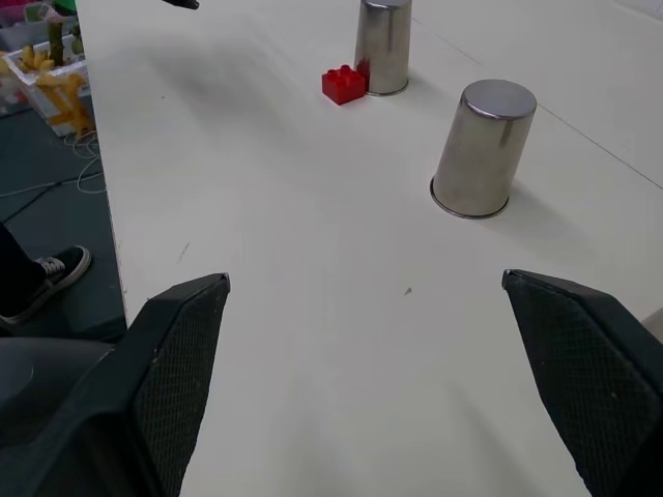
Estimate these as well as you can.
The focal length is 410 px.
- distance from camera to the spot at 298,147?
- 35.0 cm.
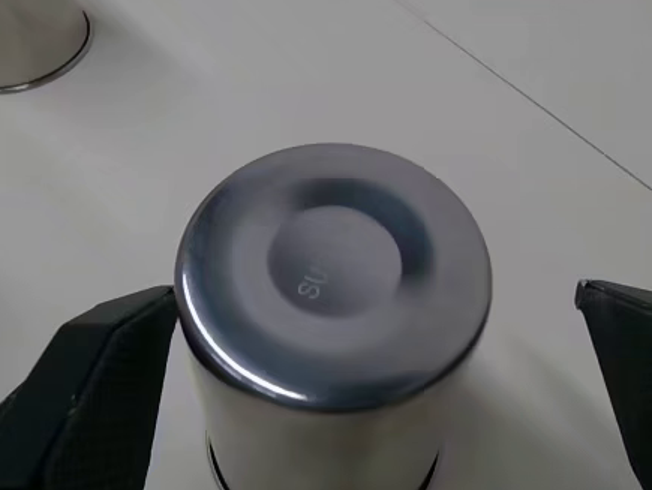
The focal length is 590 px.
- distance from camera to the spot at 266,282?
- 9.0 cm.
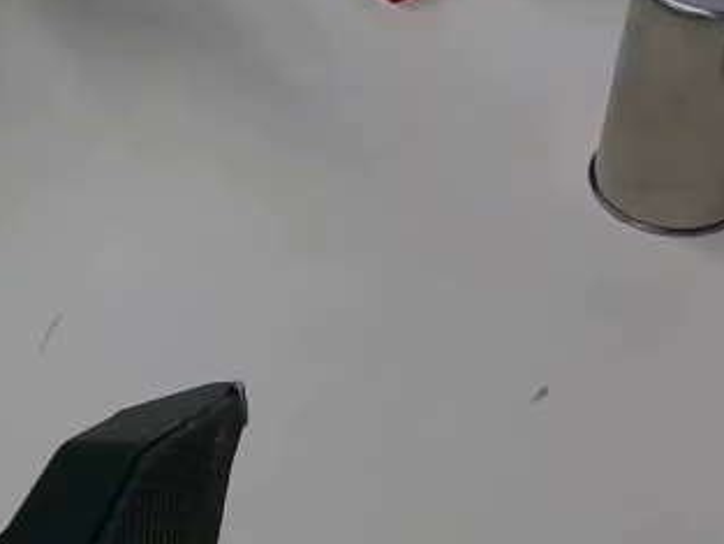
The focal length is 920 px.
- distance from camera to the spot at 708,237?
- 29.9 cm.
